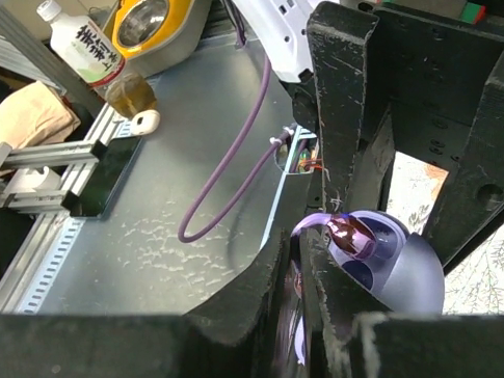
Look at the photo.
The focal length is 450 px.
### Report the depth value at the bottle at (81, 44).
about 680 mm

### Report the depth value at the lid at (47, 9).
about 650 mm

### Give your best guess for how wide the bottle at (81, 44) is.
about 68 mm

